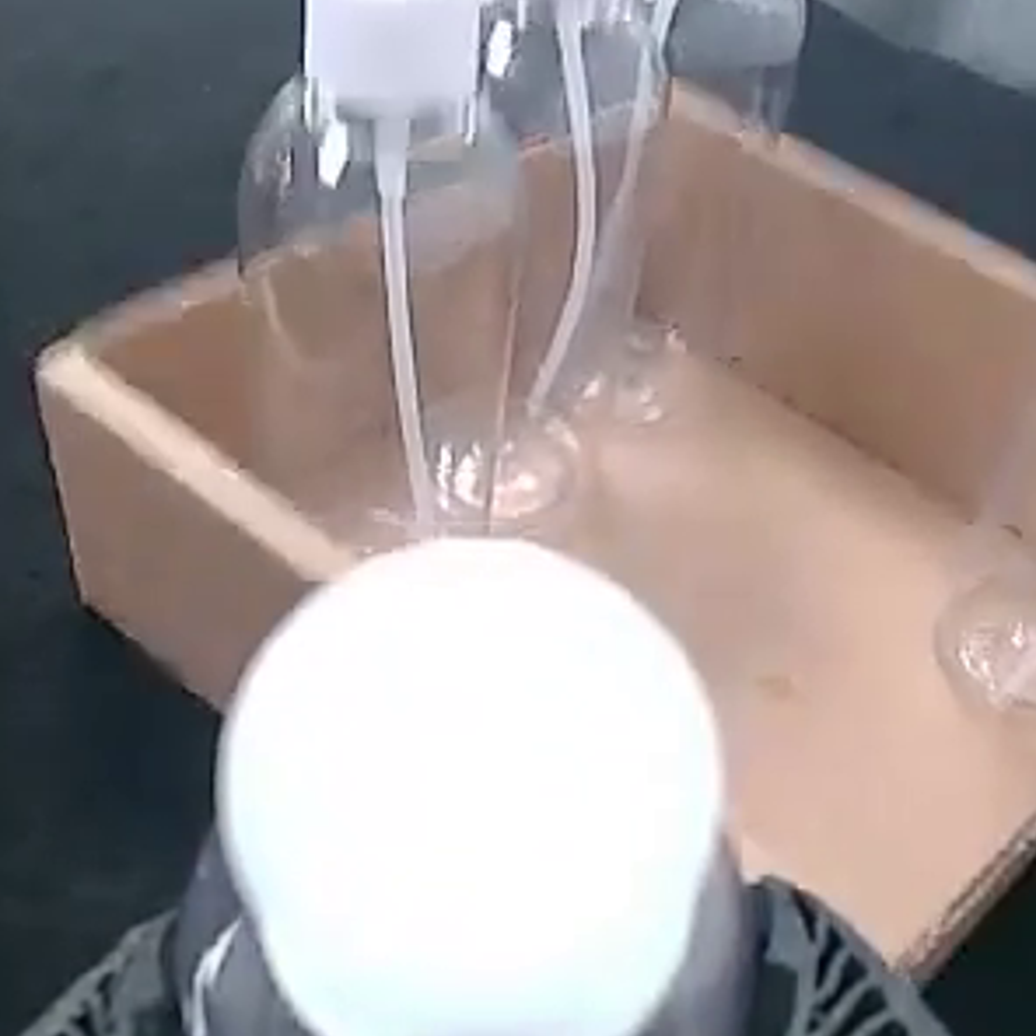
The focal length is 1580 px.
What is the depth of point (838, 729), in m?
0.27
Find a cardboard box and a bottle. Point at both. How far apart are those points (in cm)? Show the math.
Cardboard box: pixel (789, 516), depth: about 30.3 cm
Bottle: pixel (383, 222), depth: about 21.2 cm
Gap across the image: about 7.4 cm
Depth gap = 30.3 - 21.2 = 9.1 cm
Straight-line distance = sqrt(gap across the image^2 + depth gap^2) = sqrt(7.4^2 + 9.1^2) = 11.7 cm
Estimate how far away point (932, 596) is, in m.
0.29
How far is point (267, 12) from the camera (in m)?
0.38
